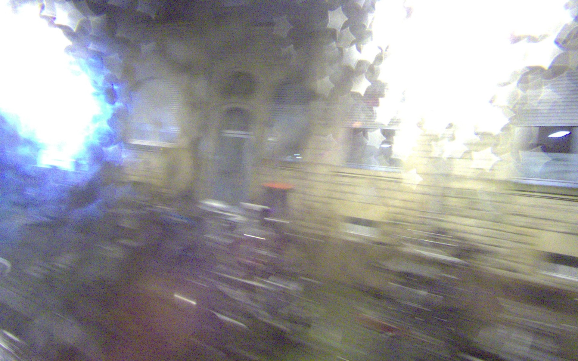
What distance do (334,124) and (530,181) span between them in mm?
3981

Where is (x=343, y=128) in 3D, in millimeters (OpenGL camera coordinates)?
(1263, 1372, -7104)

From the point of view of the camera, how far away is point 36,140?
10.1m

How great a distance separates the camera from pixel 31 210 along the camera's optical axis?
5.33 metres

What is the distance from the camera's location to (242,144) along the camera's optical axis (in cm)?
833

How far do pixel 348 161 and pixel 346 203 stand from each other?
100 cm

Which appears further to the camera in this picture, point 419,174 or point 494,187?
point 419,174

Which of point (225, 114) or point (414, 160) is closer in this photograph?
point (414, 160)

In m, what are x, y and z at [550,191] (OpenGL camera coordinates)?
(4.38, -0.05, -4.99)

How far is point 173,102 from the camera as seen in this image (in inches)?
353

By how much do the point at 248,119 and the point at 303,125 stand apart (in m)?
1.65

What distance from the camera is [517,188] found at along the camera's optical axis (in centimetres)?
524

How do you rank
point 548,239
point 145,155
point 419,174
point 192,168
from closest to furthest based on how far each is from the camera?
1. point 548,239
2. point 419,174
3. point 192,168
4. point 145,155

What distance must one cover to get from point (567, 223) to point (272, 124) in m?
6.34

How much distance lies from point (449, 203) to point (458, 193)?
24cm

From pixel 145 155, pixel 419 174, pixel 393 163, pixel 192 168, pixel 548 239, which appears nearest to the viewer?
pixel 548 239

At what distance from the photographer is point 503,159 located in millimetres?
5445

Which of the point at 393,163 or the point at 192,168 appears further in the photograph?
the point at 192,168

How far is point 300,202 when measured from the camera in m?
7.42

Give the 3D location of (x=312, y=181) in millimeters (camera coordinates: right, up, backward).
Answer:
(540, 167, -7303)

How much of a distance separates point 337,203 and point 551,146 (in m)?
8.60

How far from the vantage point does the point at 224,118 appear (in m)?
8.51

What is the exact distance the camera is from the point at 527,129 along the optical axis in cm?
545
